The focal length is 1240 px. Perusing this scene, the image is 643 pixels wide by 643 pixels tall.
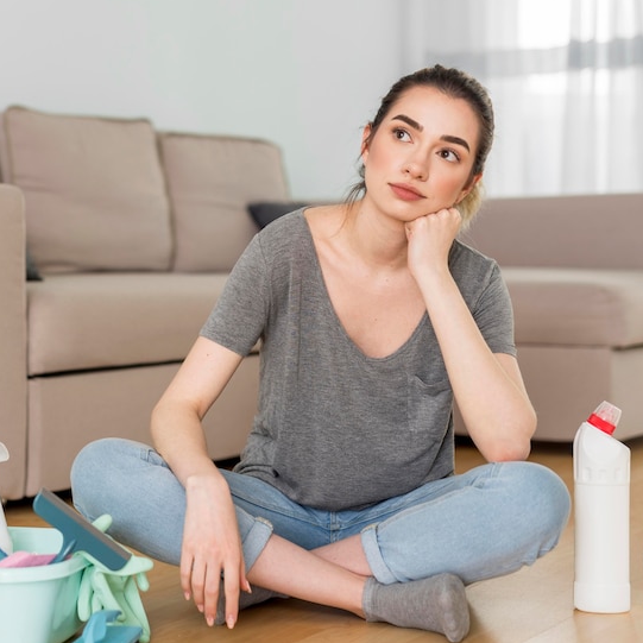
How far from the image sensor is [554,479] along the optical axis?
5.38ft

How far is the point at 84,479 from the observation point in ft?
5.46

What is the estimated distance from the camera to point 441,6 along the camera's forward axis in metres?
5.32

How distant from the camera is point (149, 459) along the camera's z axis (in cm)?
165

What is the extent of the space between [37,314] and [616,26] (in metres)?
3.22

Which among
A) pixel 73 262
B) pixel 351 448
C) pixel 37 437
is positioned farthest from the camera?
pixel 73 262

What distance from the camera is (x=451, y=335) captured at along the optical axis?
1670mm

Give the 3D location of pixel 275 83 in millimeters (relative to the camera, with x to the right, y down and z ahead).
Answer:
(-174, -892, 4643)

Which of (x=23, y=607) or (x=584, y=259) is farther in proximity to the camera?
(x=584, y=259)

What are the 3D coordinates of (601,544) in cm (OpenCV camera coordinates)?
(39, 31, 169)

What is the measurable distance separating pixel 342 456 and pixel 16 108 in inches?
75.1

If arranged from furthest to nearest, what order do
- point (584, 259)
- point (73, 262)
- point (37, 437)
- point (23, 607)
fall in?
point (584, 259) → point (73, 262) → point (37, 437) → point (23, 607)

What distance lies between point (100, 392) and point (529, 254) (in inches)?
70.1

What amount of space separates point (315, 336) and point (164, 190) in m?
1.93

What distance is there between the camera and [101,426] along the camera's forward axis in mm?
2603

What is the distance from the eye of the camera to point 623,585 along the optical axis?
172 centimetres

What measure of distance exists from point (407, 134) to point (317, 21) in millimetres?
3278

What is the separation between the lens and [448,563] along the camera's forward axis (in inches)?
63.4

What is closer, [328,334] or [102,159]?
[328,334]

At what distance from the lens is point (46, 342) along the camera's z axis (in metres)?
2.46

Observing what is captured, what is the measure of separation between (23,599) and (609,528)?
0.78 metres

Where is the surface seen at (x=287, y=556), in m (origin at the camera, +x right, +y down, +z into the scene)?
(-0.05, 0.31, 1.64)

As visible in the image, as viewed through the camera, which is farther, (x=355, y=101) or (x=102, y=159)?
(x=355, y=101)
